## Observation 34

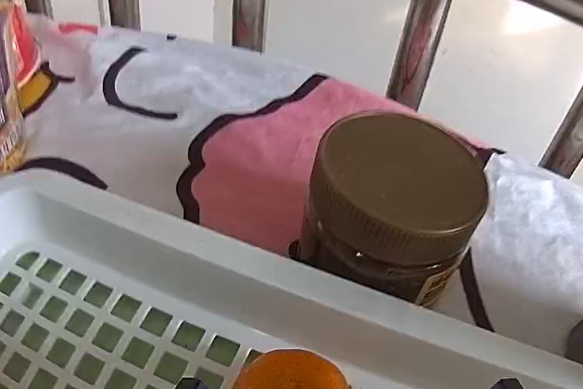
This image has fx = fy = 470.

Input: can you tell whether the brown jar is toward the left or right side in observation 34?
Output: Right.
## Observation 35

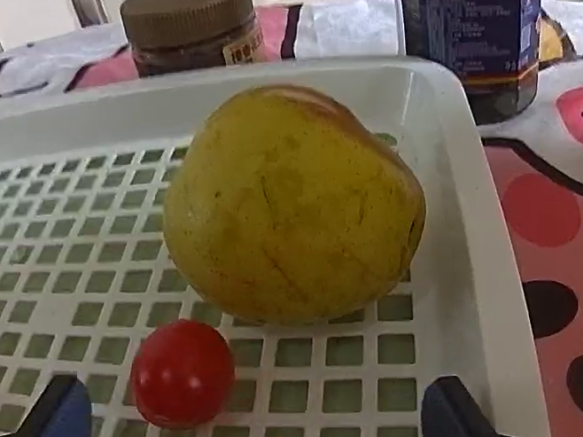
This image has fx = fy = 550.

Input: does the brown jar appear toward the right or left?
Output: Left.
